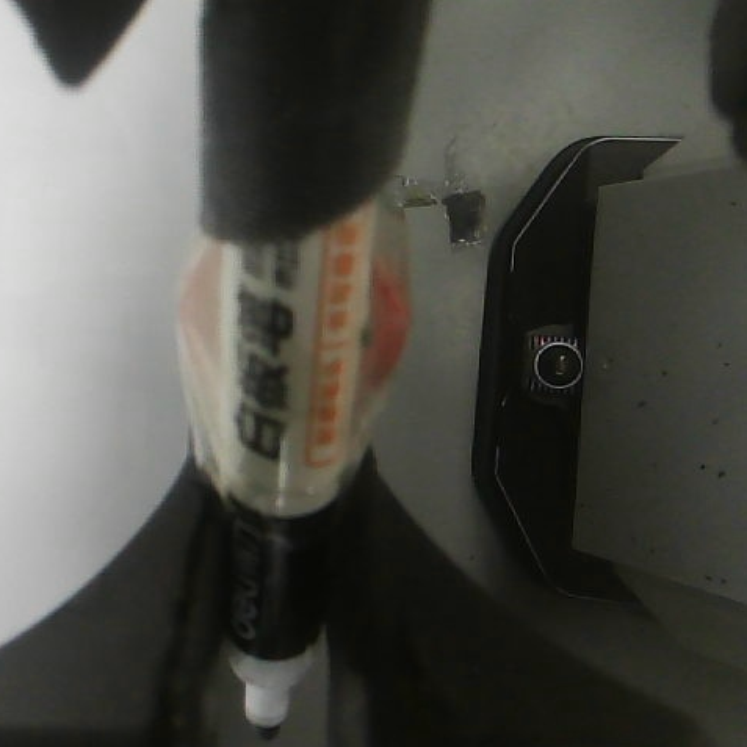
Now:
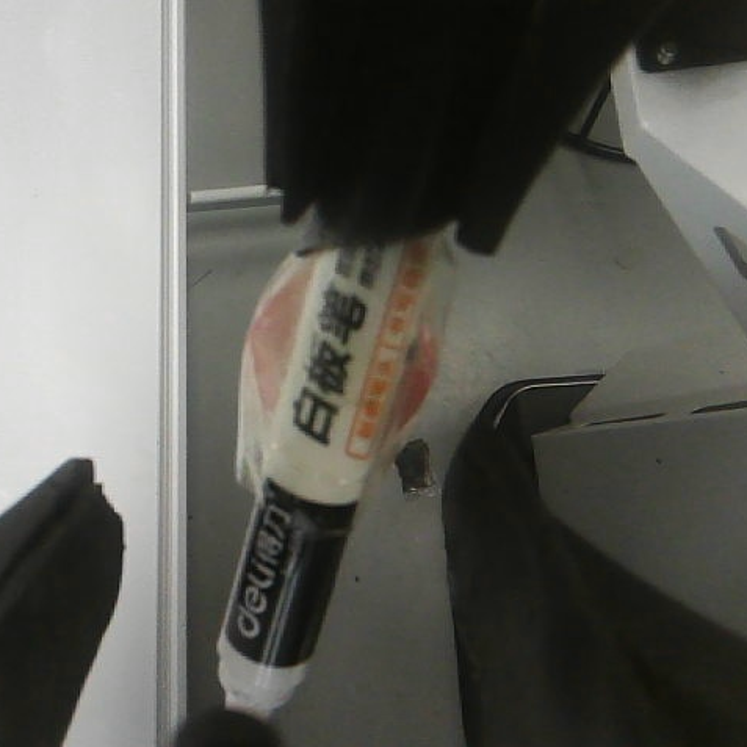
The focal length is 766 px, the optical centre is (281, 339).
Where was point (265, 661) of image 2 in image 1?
moved
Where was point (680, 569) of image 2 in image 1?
[734, 312]
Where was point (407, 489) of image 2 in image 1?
[456, 240]
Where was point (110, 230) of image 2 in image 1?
out of view
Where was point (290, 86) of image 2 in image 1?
moved
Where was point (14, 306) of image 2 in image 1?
out of view
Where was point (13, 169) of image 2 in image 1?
out of view
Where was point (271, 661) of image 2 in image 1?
moved
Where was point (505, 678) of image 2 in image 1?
on the gripper
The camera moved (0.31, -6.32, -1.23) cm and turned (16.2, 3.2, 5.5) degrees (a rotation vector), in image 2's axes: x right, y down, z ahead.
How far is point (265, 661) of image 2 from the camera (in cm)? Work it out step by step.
In image 1: it moved, so can't triangulate
Depth ≈ 12.4 cm
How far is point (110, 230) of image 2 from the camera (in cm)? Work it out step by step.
In image 1: out of view, so can't triangulate
Depth ≈ 38.9 cm
